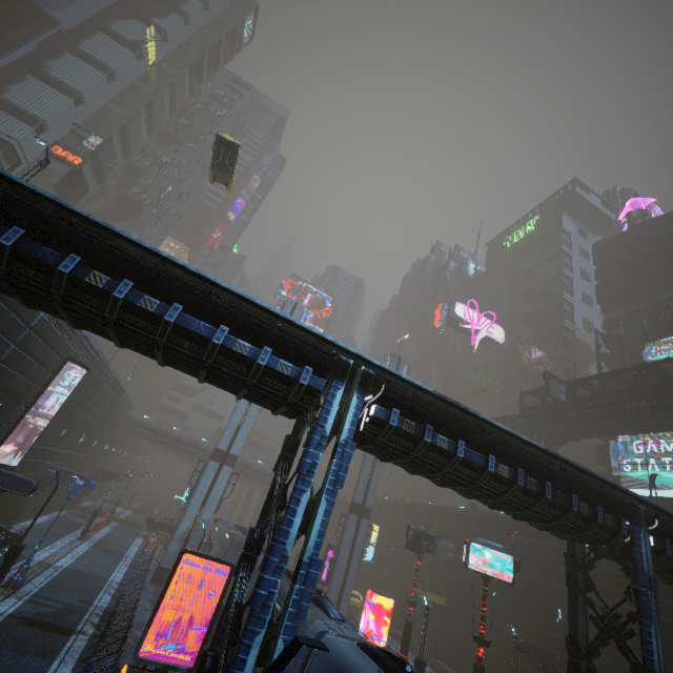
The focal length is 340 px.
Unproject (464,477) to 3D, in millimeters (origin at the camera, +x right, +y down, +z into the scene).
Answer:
(4444, 4919, 11703)

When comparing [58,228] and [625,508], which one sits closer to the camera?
[58,228]

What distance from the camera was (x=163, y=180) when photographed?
192 feet

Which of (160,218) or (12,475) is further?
(160,218)

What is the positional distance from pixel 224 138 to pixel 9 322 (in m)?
15.4

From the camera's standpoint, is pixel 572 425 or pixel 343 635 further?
pixel 572 425

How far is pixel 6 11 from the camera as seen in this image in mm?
38375

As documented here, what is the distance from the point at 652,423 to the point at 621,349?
14294 mm

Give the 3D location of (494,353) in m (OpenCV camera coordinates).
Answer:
(32.36, 3.55, 68.81)

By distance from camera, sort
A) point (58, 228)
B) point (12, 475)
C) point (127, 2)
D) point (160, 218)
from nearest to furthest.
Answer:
point (58, 228)
point (12, 475)
point (127, 2)
point (160, 218)

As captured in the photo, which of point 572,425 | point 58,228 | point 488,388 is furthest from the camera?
point 488,388

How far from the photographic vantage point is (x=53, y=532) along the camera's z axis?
28.3 meters

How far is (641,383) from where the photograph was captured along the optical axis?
28312 millimetres

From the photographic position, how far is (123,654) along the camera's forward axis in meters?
14.9

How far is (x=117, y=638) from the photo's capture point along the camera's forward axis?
577 inches

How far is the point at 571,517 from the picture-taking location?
1252 centimetres

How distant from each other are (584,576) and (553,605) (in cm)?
1674

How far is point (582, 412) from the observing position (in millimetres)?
31906

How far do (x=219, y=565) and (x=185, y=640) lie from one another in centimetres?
672

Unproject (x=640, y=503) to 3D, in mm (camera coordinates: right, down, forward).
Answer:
(12390, 6783, 13695)

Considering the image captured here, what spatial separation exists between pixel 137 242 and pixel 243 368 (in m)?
4.27

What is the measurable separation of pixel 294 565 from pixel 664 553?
119ft

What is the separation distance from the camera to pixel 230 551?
2355 centimetres
